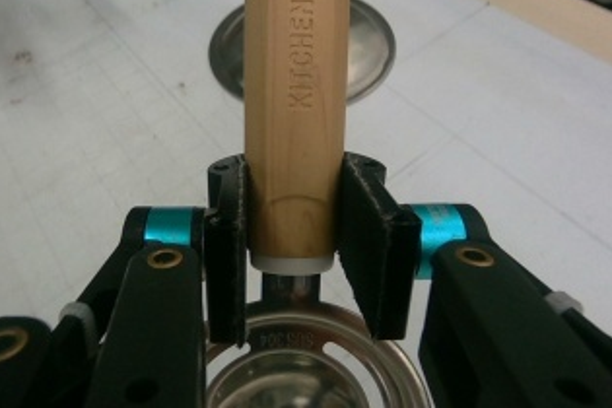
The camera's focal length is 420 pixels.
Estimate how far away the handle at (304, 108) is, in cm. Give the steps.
True size ~ 2.2 cm
Endpoints: (245, 108), (344, 108)
Size in the image = 344 - 245 = 99 px
Depth = focal length * true size / size in the image = 420 * 2.2 / 99 = 9.3 cm
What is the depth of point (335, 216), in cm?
9.9
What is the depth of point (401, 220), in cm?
7.3
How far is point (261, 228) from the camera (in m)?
0.097
